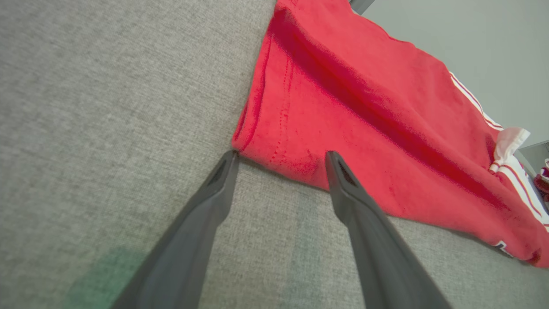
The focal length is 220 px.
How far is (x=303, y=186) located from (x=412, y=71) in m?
0.208

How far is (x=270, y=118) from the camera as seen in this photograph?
0.114m

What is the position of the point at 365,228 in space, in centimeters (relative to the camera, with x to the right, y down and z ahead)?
(2.9, 2.4, 6.9)

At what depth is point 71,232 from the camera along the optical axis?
0.069 metres

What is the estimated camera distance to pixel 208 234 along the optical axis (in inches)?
2.80

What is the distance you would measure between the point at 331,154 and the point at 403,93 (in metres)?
0.153

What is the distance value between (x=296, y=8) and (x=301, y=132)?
0.115 m

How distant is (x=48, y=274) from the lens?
0.064 meters

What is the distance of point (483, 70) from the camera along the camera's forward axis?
22.97 inches

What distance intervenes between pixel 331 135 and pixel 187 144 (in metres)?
0.085

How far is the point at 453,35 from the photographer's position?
518 mm

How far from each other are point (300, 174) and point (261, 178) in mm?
21

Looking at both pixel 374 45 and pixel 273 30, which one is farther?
pixel 374 45

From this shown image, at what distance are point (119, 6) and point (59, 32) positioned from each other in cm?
3.1

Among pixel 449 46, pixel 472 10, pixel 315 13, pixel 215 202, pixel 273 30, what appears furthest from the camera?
pixel 449 46

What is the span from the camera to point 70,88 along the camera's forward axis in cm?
8.0

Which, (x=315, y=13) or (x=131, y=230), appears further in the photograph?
(x=315, y=13)

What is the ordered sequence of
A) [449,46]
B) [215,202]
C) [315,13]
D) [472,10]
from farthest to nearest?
[449,46]
[472,10]
[315,13]
[215,202]

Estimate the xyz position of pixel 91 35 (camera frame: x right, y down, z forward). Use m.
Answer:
(-0.083, -0.054, 0.090)

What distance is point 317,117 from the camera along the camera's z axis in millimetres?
135

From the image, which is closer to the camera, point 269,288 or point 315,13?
point 269,288

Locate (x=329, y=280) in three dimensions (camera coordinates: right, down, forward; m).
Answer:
(0.027, 0.060, 0.103)

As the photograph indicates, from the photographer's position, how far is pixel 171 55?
4.11 inches
